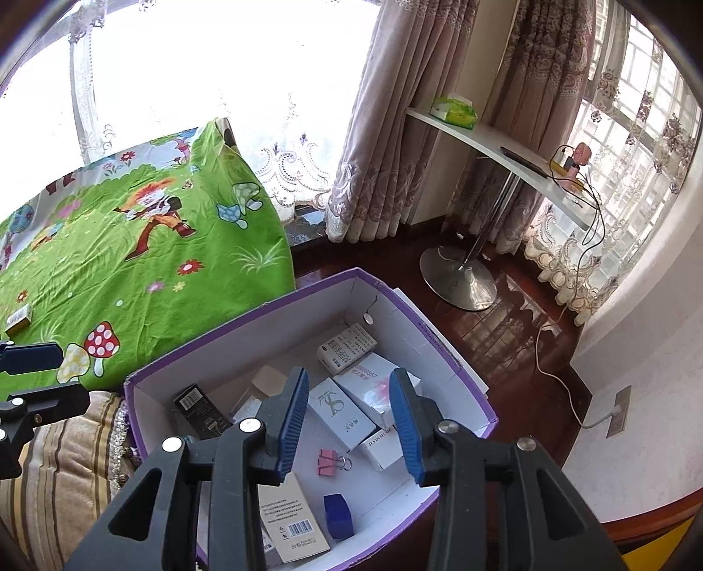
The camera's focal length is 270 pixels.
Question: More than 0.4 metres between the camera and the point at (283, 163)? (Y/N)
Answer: Y

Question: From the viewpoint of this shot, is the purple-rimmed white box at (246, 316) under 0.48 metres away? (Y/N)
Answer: Y

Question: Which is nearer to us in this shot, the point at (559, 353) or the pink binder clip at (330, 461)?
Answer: The pink binder clip at (330, 461) is closer.

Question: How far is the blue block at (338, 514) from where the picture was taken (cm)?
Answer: It's 21.5 centimetres away.

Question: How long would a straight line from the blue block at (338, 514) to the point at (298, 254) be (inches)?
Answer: Just about 42.0 inches.

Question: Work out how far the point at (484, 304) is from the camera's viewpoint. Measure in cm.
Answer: Somewhere near 118.9 centimetres.

